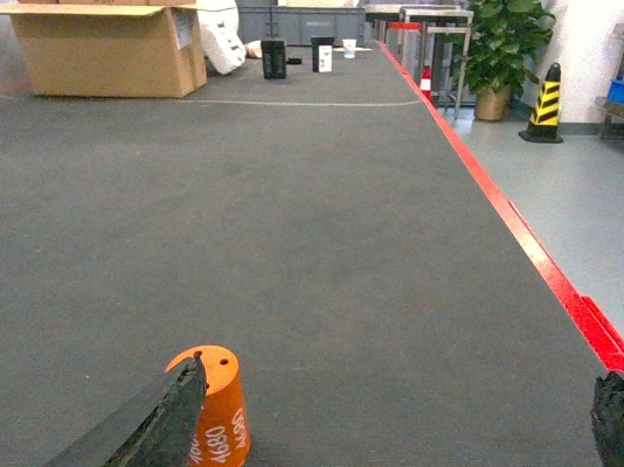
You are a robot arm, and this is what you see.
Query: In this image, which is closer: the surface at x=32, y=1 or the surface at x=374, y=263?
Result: the surface at x=374, y=263
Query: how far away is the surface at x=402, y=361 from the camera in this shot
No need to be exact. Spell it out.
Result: forty centimetres
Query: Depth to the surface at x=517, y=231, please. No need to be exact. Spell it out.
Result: sixty-four centimetres
